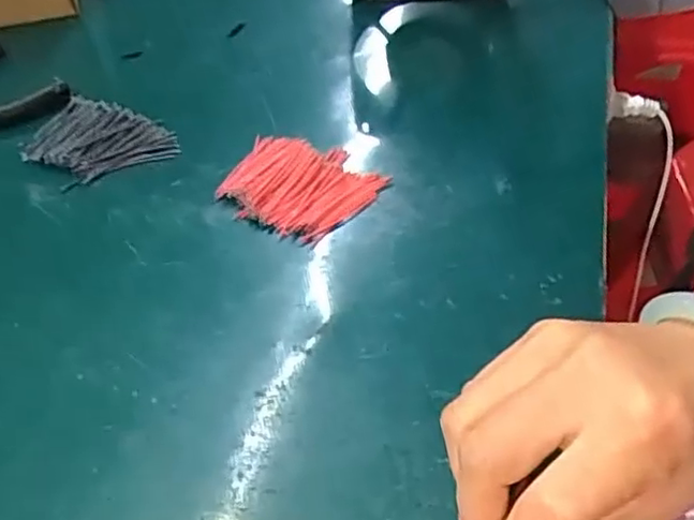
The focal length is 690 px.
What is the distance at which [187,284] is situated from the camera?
1.167 feet

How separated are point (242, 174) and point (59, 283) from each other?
11.5cm

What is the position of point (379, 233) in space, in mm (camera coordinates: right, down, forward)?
(17, -14, 374)

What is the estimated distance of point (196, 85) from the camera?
1.591 feet

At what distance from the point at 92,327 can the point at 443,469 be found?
0.181m

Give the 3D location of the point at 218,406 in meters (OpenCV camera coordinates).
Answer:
(-0.057, 0.065, 0.306)

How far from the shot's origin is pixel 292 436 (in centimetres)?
29.3

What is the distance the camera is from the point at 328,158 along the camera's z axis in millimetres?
407

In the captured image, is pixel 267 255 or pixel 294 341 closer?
pixel 294 341

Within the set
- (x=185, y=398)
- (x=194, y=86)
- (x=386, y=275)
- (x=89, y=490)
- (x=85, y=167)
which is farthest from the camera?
(x=194, y=86)

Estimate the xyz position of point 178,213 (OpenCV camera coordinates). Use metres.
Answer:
(-0.095, -0.026, 0.389)

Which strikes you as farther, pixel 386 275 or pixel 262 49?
pixel 262 49

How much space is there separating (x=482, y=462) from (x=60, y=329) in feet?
0.723

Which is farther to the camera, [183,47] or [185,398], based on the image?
[183,47]

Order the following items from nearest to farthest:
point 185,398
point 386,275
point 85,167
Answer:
point 185,398 → point 386,275 → point 85,167

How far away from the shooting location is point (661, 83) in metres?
1.363

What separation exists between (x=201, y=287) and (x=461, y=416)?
0.536ft

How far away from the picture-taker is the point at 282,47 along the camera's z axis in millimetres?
499

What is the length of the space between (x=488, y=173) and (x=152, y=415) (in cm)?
22.7

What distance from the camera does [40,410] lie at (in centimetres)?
30.9

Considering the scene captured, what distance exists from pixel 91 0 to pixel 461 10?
0.943 ft

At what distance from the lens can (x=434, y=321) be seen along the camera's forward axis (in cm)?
33.3

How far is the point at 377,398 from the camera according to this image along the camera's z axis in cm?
30.6
